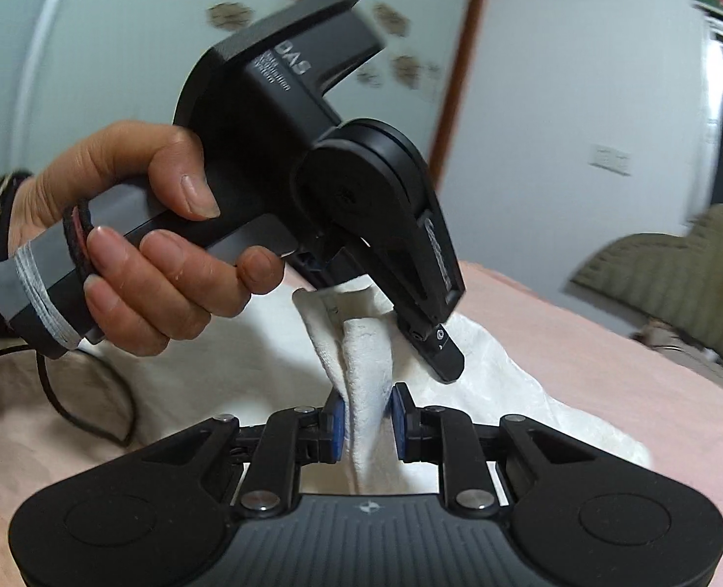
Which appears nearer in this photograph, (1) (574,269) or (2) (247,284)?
(2) (247,284)

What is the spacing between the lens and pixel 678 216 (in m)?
0.969

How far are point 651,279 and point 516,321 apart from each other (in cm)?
103.2

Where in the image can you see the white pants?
(368, 369)

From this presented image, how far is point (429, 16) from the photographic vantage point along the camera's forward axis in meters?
1.262

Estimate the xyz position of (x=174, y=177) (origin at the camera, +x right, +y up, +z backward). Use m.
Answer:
(-0.068, 0.042, -0.114)

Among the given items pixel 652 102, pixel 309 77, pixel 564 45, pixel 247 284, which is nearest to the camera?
pixel 309 77

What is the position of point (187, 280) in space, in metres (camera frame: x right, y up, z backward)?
(-0.064, 0.005, -0.123)

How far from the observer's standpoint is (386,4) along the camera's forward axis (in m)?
1.087

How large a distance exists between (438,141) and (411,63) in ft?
1.405

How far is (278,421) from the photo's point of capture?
8.7 cm

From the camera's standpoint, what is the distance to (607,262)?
1.169 metres

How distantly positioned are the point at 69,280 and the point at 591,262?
1.506 metres

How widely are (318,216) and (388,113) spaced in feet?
4.706

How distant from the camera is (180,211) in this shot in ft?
0.389

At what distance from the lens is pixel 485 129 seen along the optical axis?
4.963 ft

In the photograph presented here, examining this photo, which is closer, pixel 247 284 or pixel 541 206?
pixel 247 284

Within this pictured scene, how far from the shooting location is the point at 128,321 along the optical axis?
11.8 cm
